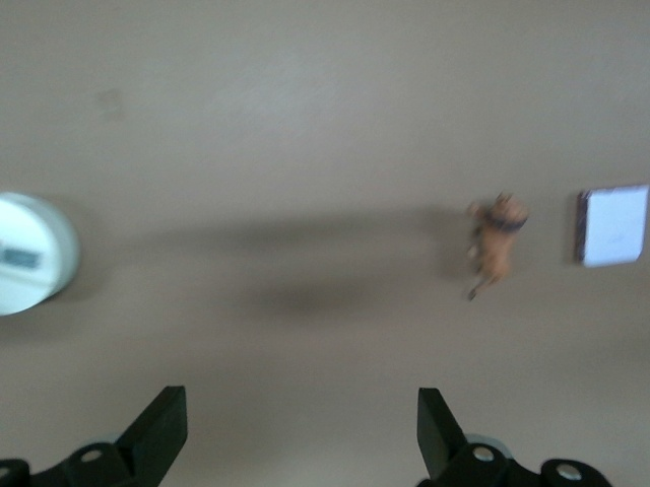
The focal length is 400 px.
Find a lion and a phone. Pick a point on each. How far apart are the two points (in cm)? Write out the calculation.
Lion: at (496, 241), depth ≈ 40.7 cm
Phone: at (613, 225), depth ≈ 45.6 cm
Offset across the image ≈ 16.1 cm
Depth offset = 45.6 - 40.7 = 4.9 cm
Distance = √(offset across the image² + depth offset²) = √(16.1² + 4.9²) = 16.8 cm
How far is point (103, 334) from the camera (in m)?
0.433
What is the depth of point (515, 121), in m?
0.424
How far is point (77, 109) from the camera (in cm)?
37.9
